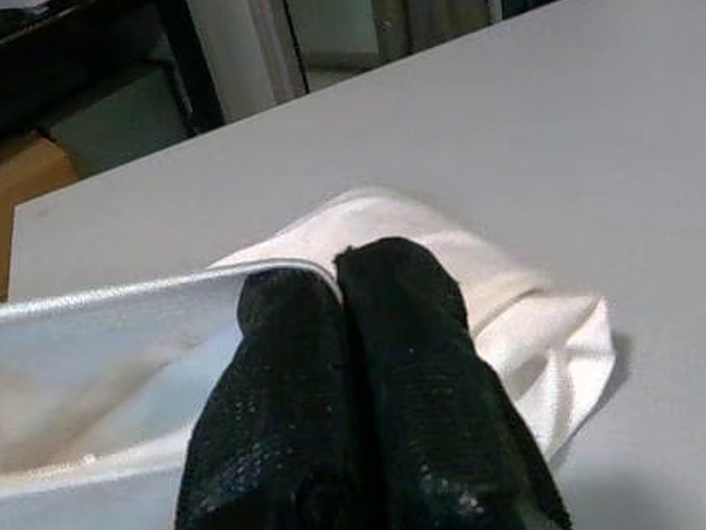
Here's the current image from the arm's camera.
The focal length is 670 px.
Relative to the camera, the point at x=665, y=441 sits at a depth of 0.236 m.
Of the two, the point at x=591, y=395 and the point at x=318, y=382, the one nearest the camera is the point at x=318, y=382.
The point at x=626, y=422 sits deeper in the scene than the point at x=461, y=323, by 0.159 m.
